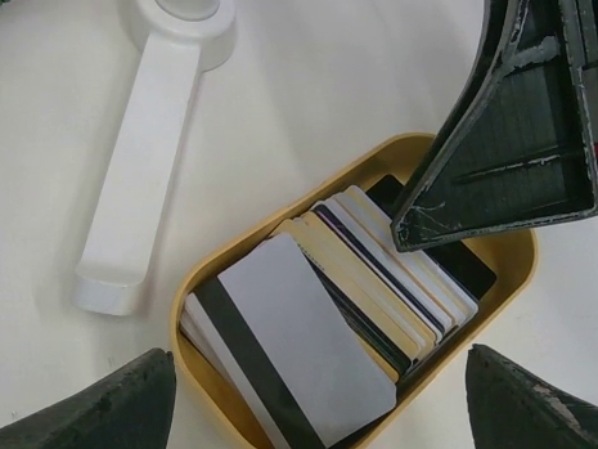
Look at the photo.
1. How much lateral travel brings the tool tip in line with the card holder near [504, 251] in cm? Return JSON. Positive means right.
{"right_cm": 9.7}
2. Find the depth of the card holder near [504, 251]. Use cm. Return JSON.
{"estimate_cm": 29.4}
